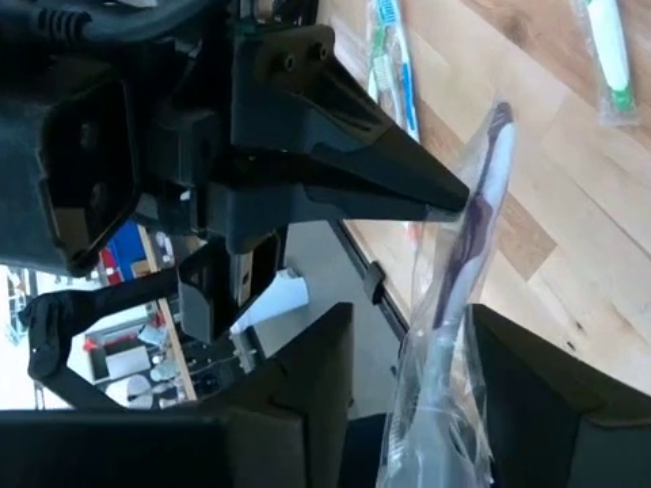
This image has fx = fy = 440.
From the wrist camera, does the toothbrush at (616, 54) show up left or right of the gripper? right
What depth would a depth sensor at the camera report for the toothbrush at (616, 54)? ~9.4 in
